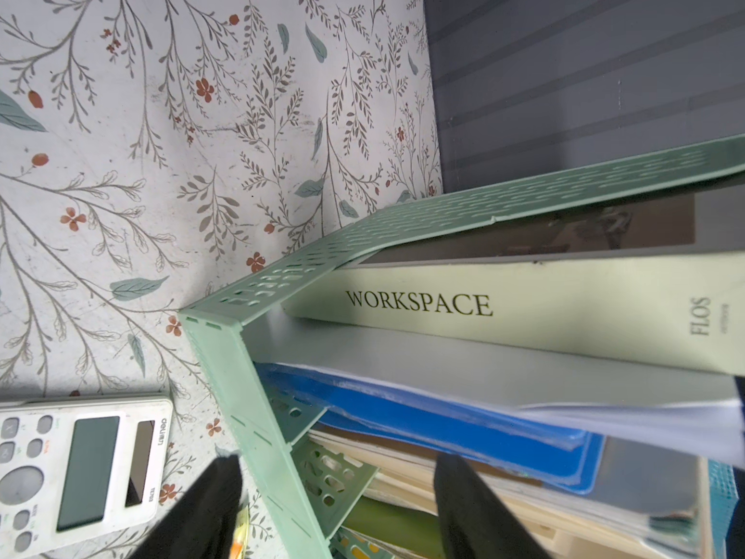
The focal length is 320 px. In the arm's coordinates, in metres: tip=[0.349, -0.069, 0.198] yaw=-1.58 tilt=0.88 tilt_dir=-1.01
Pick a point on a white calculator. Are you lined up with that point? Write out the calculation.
White calculator: pixel (2, 482)
Where the gripper would land if it went straight down: (144, 357)
Offset right in the picture ≈ -0.071 m
Offset up in the picture ≈ -0.048 m
Picture right, in the arm's axes = (cos(yaw), sin(yaw)) = (cos(-1.58), sin(-1.58)) = (-0.009, -1.000)
Picture up, in the arm's axes = (-sin(yaw), cos(yaw)) = (1.000, -0.009)
Move = offset right × picture right + offset up × picture up = -0.071 × (-0.009, -1.000) + (-0.048) × (1.000, -0.009) = (-0.047, 0.071) m
New position = tip + move = (0.349, -0.069) + (-0.047, 0.071) = (0.302, 0.002) m
Distance to move = √((-0.047)² + 0.071²) = 0.085 m
Lined up (within 0.02 m)? 0.085 ≥ 0.02, so no
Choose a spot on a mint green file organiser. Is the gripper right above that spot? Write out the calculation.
Mint green file organiser: pixel (319, 479)
Where the gripper would land if it went straight down: (144, 357)
Offset right in the picture ≈ 0.114 m
Offset up in the picture ≈ -0.108 m
Picture right, in the arm's axes = (cos(yaw), sin(yaw)) = (cos(-1.58), sin(-1.58)) = (-0.009, -1.000)
Picture up, in the arm's axes = (-sin(yaw), cos(yaw)) = (1.000, -0.009)
Move = offset right × picture right + offset up × picture up = 0.114 × (-0.009, -1.000) + (-0.108) × (1.000, -0.009) = (-0.109, -0.113) m
New position = tip + move = (0.349, -0.069) + (-0.109, -0.113) = (0.240, -0.182) m
Distance to move = √((-0.109)² + (-0.113)²) = 0.157 m
Lined up (within 0.02 m)? 0.157 ≥ 0.02, so no
